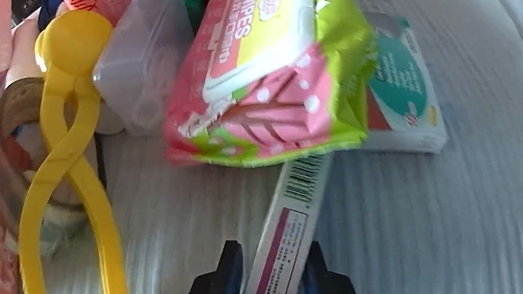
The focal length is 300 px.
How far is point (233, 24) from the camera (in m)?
0.134
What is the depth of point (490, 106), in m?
0.152
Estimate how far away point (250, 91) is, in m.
0.107
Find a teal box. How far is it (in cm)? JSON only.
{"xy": [404, 94], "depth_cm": 13.8}
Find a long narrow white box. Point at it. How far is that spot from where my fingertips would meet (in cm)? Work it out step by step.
Where the fingertips would meet: pixel (274, 253), depth ≈ 12.9 cm
Long narrow white box: pixel (283, 268), depth ≈ 10.2 cm
Ahead = object depth - fingertip depth = 10.2 - 12.9 = -2.7 cm
Right of the fingertips ≈ 0.3 cm
Down from the fingertips ≈ -0.2 cm
Straight-line distance = √(ahead² + right² + down²) = √((-2.7)² + 0.3² + (-0.2)²) = 2.7 cm
